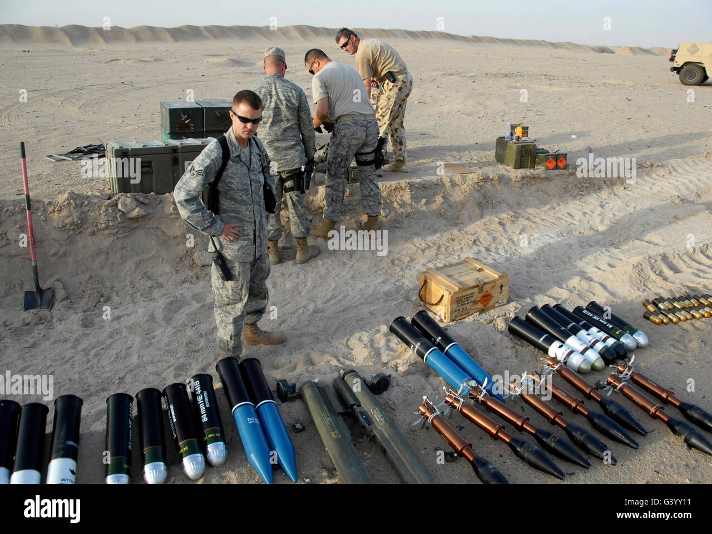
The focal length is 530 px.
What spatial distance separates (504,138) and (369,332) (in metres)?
5.09

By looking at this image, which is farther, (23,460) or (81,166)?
(81,166)

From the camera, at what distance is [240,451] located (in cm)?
349

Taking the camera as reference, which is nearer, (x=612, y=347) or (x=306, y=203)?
(x=612, y=347)

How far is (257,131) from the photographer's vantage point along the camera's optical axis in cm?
601

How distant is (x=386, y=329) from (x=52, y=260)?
3.95 m

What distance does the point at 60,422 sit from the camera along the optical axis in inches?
135

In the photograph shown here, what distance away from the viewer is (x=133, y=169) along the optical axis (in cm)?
638

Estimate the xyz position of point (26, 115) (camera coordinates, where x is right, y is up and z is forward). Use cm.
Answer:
(-662, 304, 1071)

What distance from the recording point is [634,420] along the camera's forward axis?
3789mm

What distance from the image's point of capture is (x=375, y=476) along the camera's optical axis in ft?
11.2

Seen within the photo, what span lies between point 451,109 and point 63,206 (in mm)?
9707

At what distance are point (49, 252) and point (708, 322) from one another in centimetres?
706

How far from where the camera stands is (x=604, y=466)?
3.51 metres

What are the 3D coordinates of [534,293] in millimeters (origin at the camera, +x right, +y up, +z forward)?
(2005, -303, 5974)

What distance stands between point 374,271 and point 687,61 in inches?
705

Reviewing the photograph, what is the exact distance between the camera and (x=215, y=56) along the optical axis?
79.2 feet

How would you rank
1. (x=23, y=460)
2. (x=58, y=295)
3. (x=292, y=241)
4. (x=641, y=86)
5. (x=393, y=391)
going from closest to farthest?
(x=23, y=460) < (x=393, y=391) < (x=58, y=295) < (x=292, y=241) < (x=641, y=86)

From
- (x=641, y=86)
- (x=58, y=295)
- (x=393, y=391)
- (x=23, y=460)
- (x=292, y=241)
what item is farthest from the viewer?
(x=641, y=86)

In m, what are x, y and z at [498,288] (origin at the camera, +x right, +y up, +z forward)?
(1.48, -0.22, 5.53)

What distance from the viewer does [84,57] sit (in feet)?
72.5

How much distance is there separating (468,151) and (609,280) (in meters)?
4.15

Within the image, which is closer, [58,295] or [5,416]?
[5,416]
